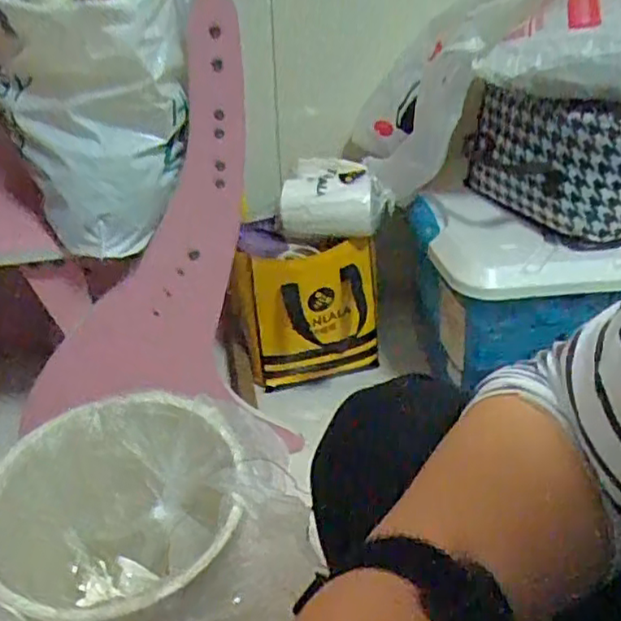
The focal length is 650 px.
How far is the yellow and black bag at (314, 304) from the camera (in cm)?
103.0
